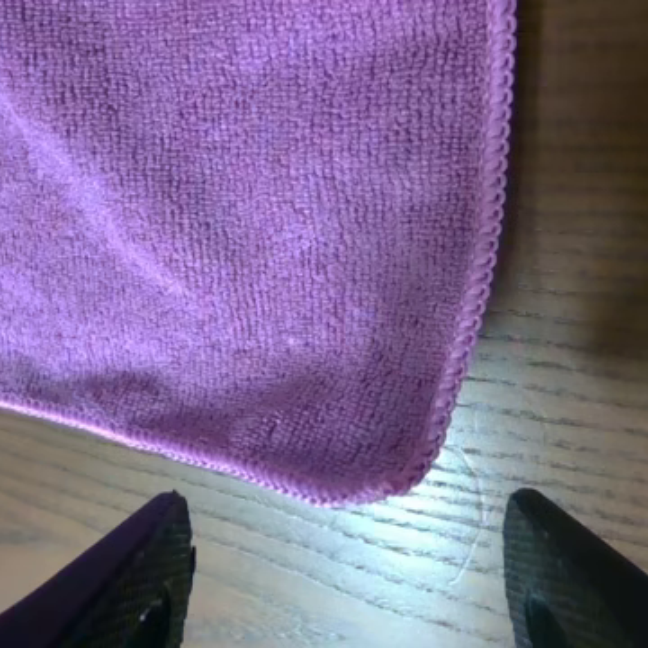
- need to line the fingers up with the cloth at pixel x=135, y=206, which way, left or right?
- left
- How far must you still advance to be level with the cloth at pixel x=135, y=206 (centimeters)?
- 5.5 centimeters
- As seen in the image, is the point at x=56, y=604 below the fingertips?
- yes
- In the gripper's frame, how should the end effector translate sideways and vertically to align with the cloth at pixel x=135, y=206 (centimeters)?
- left: 4.5 centimeters and up: 4.1 centimeters
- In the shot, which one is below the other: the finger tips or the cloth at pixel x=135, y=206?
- the finger tips
